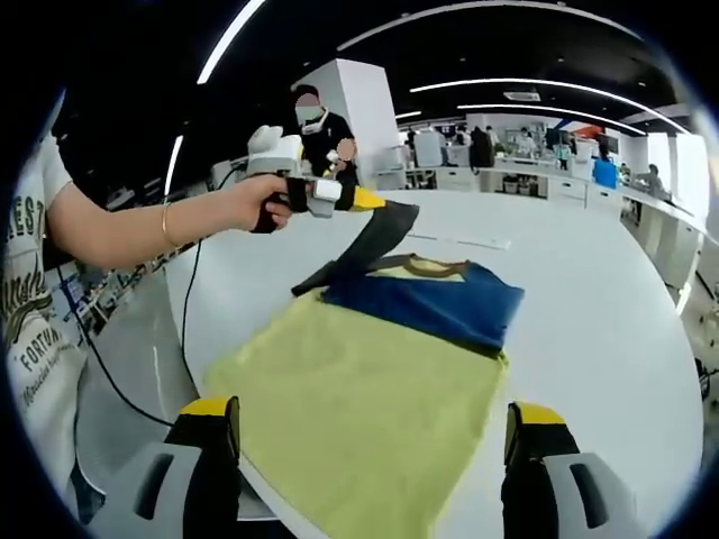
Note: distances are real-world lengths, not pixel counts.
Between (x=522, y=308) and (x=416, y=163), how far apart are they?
2479mm

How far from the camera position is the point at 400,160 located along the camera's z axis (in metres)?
2.339

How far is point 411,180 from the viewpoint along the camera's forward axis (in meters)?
2.766

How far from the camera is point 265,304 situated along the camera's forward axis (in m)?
0.437

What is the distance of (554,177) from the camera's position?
1.448m

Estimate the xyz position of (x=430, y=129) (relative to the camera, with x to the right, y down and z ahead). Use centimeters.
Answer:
(63.3, -167.9, 199.2)

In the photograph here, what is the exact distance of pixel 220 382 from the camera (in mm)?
274

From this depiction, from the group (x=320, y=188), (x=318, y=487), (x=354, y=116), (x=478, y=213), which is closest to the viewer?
(x=318, y=487)

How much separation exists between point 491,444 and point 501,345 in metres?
0.117

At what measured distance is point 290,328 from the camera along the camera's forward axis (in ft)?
1.172

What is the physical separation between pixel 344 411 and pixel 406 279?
0.833 feet

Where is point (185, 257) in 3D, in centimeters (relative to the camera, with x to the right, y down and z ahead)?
(-109.3, -20.0, 109.3)

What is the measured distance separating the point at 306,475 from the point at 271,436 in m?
0.062

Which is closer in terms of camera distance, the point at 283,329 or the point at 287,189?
the point at 287,189

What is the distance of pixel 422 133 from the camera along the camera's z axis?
2.019m

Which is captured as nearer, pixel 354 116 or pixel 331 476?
pixel 331 476

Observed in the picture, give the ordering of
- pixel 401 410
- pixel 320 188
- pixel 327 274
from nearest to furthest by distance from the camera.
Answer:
pixel 401 410
pixel 320 188
pixel 327 274

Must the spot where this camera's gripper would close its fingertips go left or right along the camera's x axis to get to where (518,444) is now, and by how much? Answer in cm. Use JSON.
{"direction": "right", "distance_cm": 4.5}

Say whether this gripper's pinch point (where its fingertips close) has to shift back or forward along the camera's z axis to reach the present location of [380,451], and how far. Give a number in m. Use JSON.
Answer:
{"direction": "forward", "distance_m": 0.049}

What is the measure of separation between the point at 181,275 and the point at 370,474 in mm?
1074

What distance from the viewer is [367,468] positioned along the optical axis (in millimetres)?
164

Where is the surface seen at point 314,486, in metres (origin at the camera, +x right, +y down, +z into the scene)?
(-0.049, 0.172, 0.152)

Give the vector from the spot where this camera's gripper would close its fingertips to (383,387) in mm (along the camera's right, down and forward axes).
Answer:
(3, 48, 110)

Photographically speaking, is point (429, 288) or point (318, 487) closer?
point (318, 487)

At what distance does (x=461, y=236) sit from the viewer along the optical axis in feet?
1.777

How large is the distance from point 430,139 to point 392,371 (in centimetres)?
249.5

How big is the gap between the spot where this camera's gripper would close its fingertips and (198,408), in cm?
10.1
